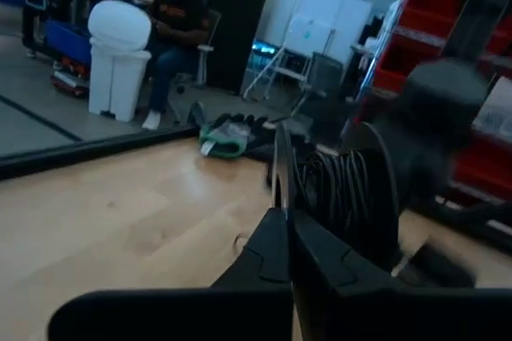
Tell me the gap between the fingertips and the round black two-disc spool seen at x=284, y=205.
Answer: 0.7 centimeters
